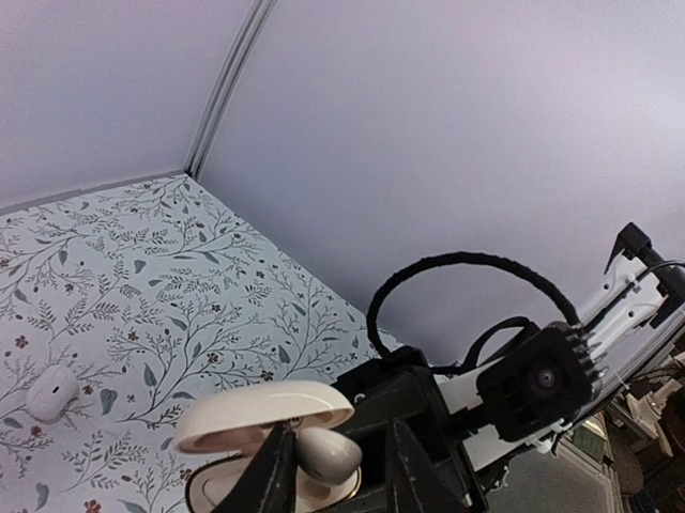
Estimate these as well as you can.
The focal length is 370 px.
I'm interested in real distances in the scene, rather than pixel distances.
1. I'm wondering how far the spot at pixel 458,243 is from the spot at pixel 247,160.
Approx. 0.467 m.
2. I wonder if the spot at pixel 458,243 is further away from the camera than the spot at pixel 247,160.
No.
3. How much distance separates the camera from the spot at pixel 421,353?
Approx. 0.186 m.
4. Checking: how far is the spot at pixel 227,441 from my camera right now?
Approx. 0.084 m.
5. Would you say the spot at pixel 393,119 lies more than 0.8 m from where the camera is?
No.
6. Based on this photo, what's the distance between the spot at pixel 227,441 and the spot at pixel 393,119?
Approx. 0.616 m.
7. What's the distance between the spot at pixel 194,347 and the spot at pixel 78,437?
Approx. 0.193 m.
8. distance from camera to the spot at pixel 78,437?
Approx. 0.263 m.
